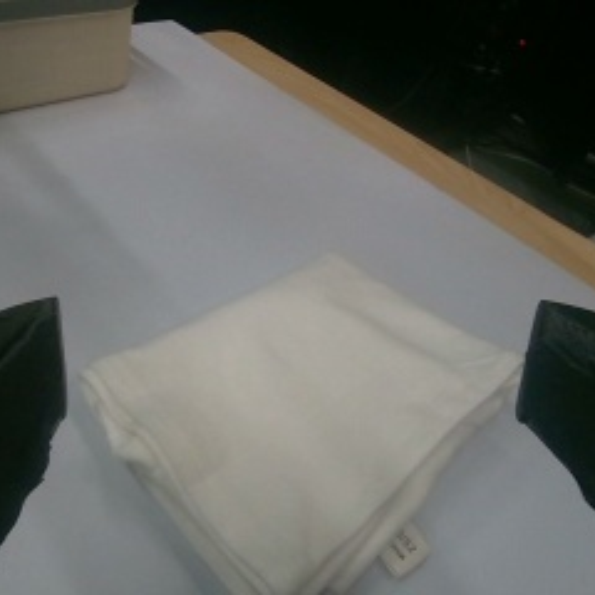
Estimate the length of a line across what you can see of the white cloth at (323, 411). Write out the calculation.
Physical size: about 12.7 cm
Edges: (233, 305), (410, 515)
Size in the image = sqrt((410 - 233)^2 + (515 - 305)^2) = 275 px
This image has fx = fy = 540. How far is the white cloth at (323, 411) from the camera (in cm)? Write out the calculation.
Depth = focal length * physical size / size in the image = 540 * 12.7 / 275 = 24.9 cm
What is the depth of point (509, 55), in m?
1.605
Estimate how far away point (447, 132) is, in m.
1.765
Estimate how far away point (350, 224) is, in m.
0.396
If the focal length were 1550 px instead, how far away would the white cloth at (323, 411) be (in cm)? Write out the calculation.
Depth = focal length * physical size / size in the image = 1550 * 12.7 / 275 = 71.6 cm
